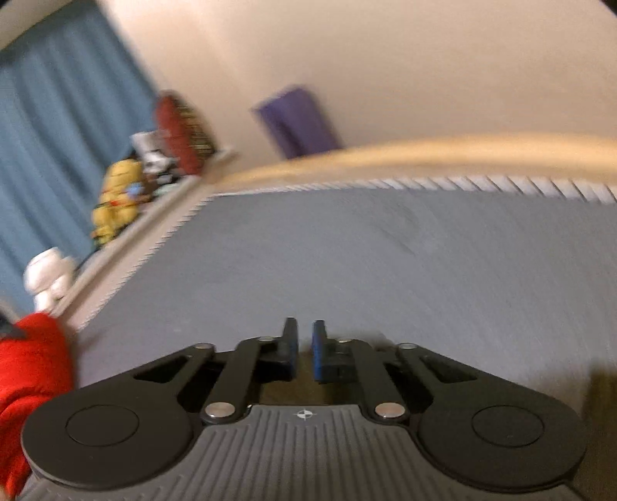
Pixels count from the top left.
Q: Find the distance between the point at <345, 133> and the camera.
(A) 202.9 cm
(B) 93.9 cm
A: (B) 93.9 cm
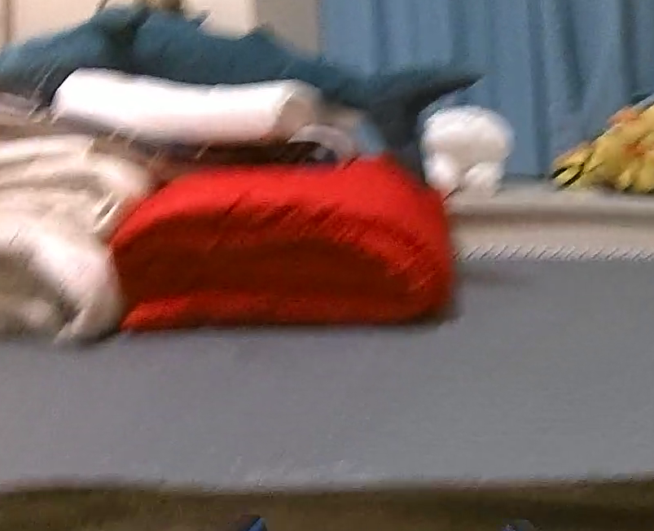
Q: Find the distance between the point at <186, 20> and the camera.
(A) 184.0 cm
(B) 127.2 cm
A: (B) 127.2 cm
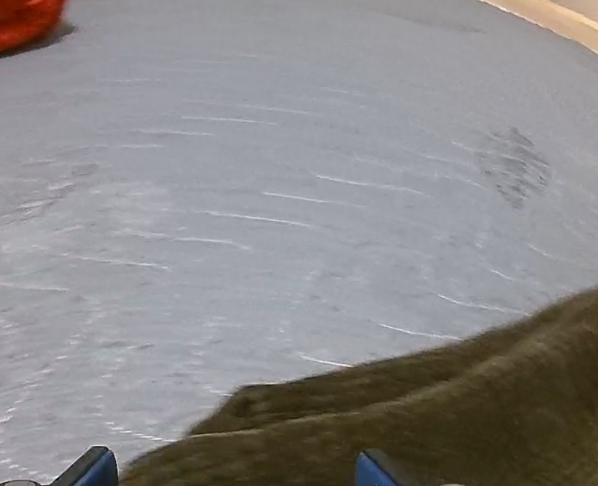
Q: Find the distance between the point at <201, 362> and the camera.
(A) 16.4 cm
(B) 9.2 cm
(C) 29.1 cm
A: (C) 29.1 cm
